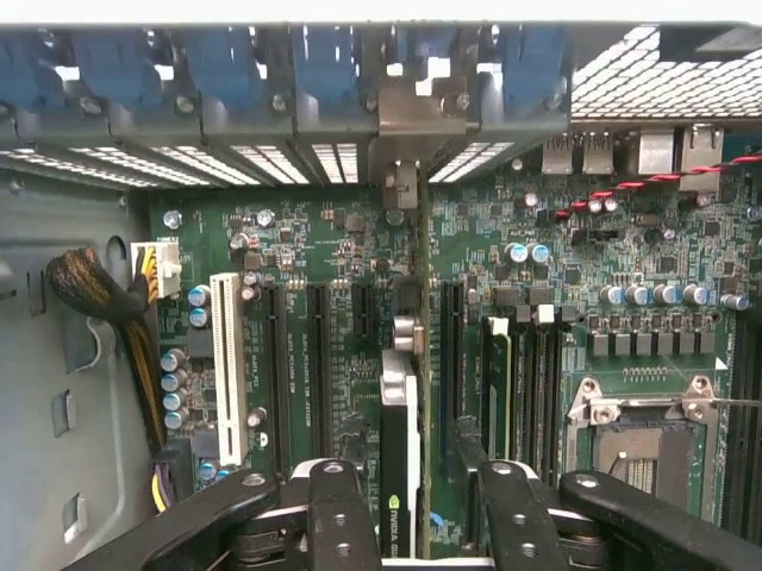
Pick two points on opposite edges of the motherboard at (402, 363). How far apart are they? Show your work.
Actual size: about 27.3 cm
Edges: (163, 388), (735, 329)
Apparent size = sqrt((735 - 163)^2 + (388 - 329)^2) = 575 px
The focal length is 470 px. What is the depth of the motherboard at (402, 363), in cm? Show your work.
Depth = focal length * actual size / apparent size = 470 * 27.3 / 575 = 22.3 cm
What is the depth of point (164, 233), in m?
0.21
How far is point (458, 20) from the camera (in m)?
0.06
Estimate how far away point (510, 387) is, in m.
0.20
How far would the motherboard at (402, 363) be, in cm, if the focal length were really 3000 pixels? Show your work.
Depth = focal length * actual size / apparent size = 3000 * 27.3 / 575 = 142.4 cm
